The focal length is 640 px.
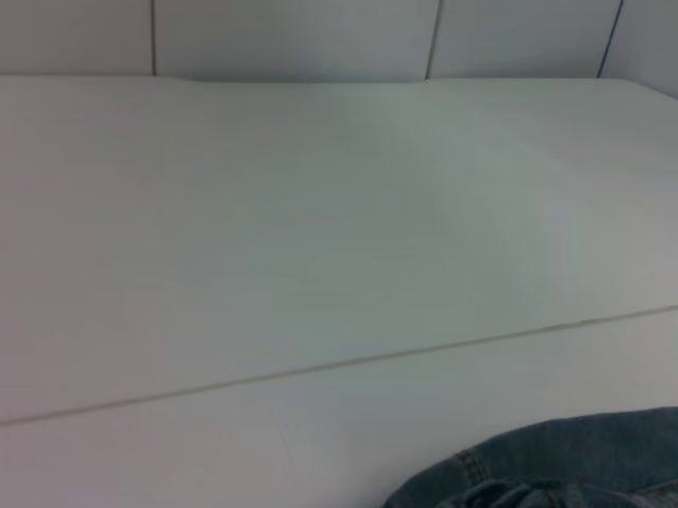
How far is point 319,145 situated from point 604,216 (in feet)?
0.967

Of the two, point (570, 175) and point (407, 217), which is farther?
point (570, 175)

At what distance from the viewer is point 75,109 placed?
2.299ft

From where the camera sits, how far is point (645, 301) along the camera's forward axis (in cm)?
49.1

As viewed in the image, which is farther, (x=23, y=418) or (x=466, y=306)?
(x=466, y=306)

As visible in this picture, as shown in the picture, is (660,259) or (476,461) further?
(660,259)

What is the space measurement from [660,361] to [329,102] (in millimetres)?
532

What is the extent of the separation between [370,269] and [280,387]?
15.0 cm

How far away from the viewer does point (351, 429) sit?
1.115 ft

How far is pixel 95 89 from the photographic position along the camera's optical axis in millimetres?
764

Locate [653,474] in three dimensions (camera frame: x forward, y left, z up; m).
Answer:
(0.320, -0.158, -0.107)

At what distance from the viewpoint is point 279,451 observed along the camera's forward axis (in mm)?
322

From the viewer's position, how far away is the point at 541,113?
0.895 meters

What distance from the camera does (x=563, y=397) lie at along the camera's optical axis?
38.3 cm

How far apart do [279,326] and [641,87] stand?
3.082ft

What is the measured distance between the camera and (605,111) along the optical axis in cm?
93.8

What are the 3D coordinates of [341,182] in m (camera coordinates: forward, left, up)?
(0.616, -0.010, 0.072)

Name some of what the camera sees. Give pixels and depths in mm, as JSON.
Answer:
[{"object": "waist fabric", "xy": [551, 466], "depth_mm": 305}]
